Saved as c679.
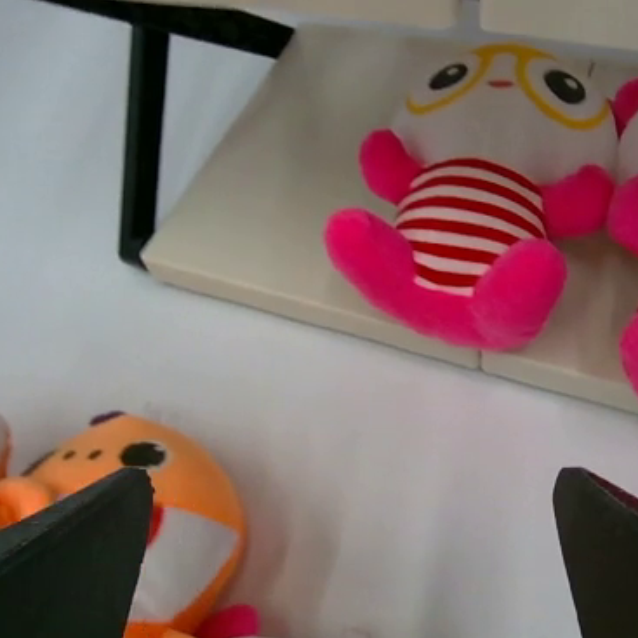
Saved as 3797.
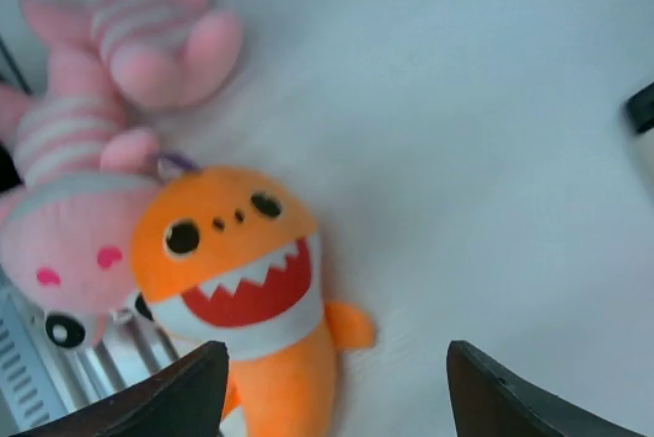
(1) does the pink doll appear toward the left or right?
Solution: left
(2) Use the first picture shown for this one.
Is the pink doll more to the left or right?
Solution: right
